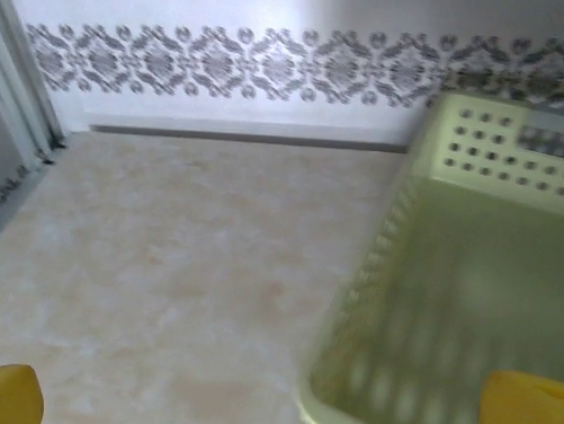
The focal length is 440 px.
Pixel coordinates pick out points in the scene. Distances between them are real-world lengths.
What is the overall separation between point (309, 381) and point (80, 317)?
19.5cm

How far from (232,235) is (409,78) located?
0.221 meters

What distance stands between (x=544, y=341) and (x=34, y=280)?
1.192 feet

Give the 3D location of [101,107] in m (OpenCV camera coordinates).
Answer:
(-0.199, -0.115, 0.481)

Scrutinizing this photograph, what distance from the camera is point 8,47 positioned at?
420 millimetres

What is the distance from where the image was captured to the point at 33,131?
478 millimetres

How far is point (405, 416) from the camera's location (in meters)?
0.254

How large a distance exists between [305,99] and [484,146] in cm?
17.1

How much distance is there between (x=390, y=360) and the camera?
279 millimetres

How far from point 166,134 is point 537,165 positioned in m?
0.361

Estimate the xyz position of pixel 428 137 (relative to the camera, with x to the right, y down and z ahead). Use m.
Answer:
(0.107, -0.055, 0.334)

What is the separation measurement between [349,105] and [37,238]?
313mm

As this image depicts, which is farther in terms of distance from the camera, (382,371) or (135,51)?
(135,51)

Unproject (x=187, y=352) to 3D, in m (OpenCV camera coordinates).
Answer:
(-0.062, 0.093, 0.286)

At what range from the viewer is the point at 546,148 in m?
0.354

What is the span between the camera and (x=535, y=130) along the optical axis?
0.350 metres

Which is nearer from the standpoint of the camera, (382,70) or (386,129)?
(382,70)

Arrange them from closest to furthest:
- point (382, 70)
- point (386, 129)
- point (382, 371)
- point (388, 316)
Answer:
point (382, 371) < point (388, 316) < point (382, 70) < point (386, 129)

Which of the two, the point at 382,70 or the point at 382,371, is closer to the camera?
the point at 382,371

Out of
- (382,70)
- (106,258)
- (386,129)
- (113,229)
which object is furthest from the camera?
(386,129)

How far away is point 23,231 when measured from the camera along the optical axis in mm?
367

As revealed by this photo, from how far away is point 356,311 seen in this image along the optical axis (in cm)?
25.1

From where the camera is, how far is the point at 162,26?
0.415 meters
